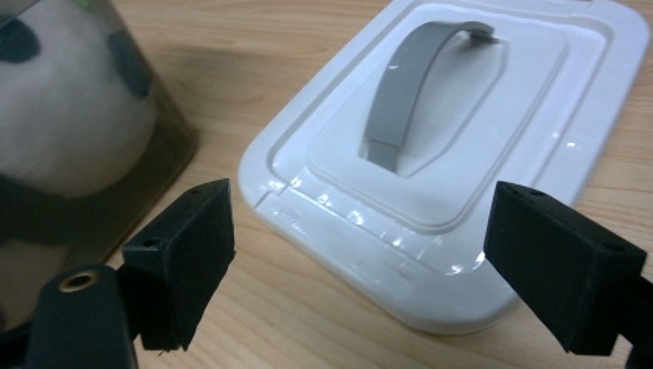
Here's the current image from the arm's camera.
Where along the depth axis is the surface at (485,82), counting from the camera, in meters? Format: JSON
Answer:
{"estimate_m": 0.208}
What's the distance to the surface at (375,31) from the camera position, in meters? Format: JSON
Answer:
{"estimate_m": 0.253}
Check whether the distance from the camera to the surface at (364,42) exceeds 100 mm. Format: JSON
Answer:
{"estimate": true}
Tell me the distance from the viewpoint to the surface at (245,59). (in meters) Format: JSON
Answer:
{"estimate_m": 0.289}
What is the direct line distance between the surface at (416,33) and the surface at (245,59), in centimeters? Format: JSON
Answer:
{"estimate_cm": 16.2}
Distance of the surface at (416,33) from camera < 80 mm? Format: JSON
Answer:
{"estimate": false}
